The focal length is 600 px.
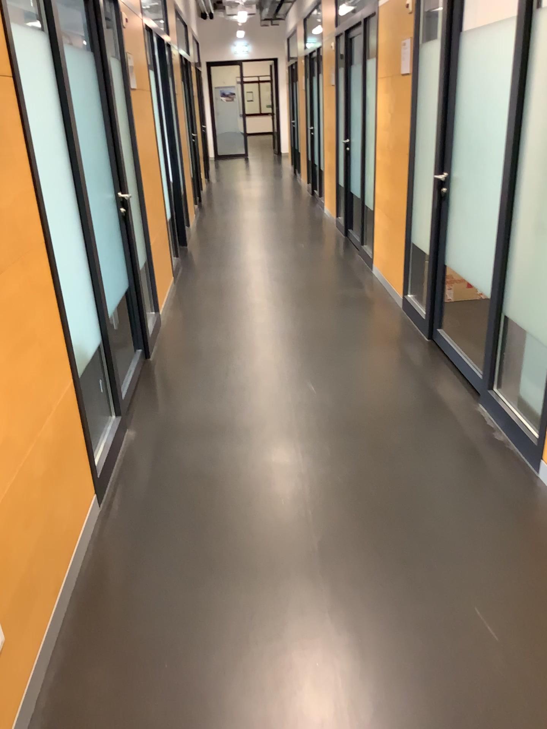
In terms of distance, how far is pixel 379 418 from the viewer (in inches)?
118

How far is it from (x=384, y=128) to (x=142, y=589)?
3.89 metres

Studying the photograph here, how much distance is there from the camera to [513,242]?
262 centimetres

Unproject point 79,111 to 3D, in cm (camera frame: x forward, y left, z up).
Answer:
(302, 96, 123)

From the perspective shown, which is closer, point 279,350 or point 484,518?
point 484,518

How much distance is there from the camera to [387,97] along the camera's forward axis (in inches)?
181

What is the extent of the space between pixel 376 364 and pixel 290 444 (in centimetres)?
103

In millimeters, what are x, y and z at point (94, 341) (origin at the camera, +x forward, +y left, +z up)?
(2559, 755, 63)

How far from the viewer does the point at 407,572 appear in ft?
6.64

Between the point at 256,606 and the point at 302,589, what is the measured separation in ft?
0.53

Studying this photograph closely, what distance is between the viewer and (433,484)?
247 centimetres

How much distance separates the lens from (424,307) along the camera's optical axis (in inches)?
161

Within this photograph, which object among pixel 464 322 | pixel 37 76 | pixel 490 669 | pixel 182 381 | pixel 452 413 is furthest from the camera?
pixel 464 322

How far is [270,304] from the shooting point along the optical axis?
15.5ft

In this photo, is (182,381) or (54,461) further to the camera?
(182,381)

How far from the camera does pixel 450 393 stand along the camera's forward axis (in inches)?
127

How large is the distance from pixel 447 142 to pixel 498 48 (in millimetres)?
1204

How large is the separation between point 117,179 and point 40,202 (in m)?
1.72

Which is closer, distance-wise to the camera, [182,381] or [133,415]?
[133,415]

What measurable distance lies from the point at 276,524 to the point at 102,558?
0.64 metres

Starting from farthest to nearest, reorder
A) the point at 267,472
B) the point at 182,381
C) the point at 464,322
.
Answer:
the point at 464,322, the point at 182,381, the point at 267,472

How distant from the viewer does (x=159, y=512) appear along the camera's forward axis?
2.39 meters

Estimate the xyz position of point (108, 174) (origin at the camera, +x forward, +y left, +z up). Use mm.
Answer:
(3402, 923, 1029)
